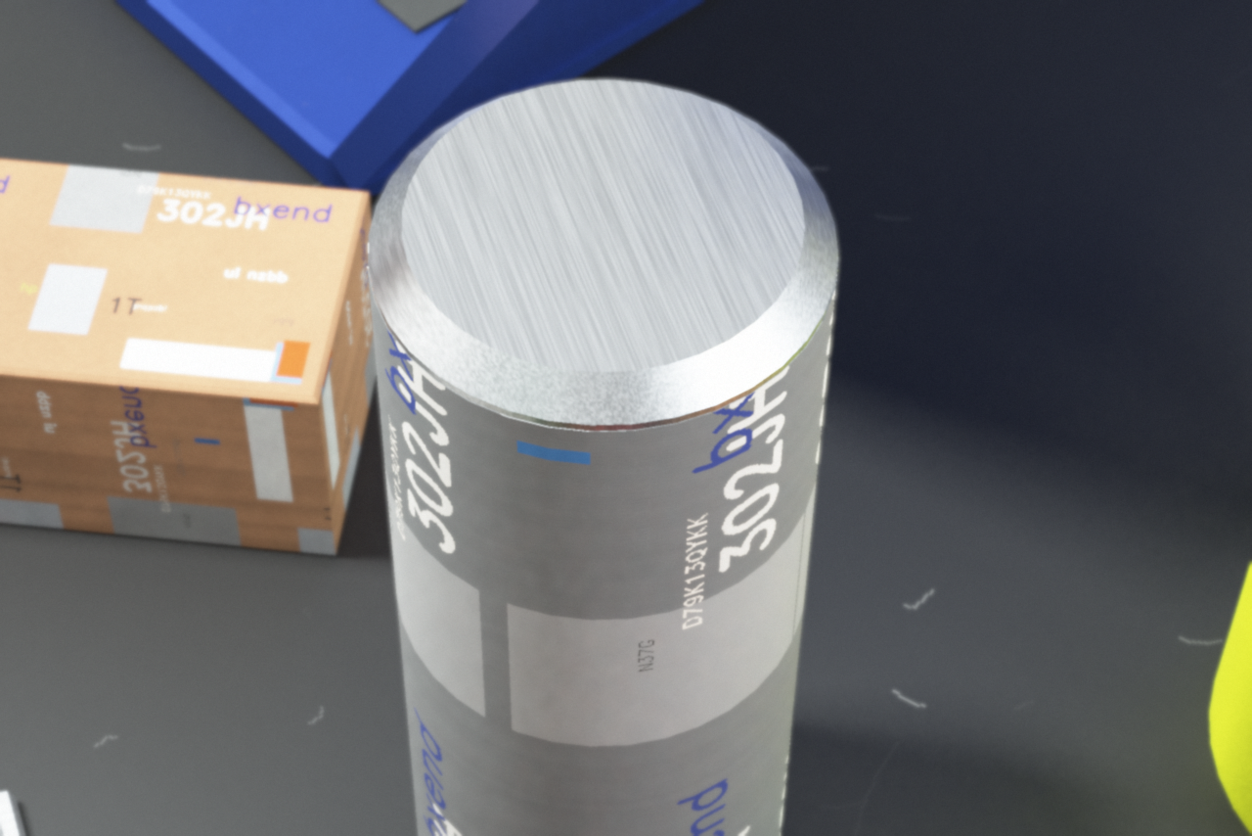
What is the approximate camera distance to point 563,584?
0.320m

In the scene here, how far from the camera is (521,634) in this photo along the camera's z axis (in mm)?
330

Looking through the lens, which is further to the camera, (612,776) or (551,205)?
(612,776)

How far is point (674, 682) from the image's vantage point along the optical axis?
337 millimetres

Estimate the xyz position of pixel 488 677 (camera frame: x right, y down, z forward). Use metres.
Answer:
(-0.017, 0.032, 0.340)

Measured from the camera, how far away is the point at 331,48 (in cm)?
50.6

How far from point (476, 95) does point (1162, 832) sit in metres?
0.164

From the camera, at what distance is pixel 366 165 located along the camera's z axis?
1.573 ft

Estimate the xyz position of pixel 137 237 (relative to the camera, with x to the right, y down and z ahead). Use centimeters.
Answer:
(-7.7, -2.8, 43.8)

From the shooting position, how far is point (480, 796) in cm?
36.3

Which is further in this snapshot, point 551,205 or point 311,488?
point 311,488

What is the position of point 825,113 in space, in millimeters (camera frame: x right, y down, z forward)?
(37, -56, 514)

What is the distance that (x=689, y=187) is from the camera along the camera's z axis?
0.314m

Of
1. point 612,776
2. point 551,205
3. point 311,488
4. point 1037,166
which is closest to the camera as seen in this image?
point 551,205

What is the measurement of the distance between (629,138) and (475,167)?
18 millimetres

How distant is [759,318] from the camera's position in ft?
0.990

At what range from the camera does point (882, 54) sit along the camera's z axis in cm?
52.4

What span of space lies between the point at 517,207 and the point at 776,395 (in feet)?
0.118

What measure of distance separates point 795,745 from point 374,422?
0.093 m

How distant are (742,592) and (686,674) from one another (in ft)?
0.045

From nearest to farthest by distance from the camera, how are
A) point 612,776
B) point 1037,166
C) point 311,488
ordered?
point 612,776 < point 311,488 < point 1037,166
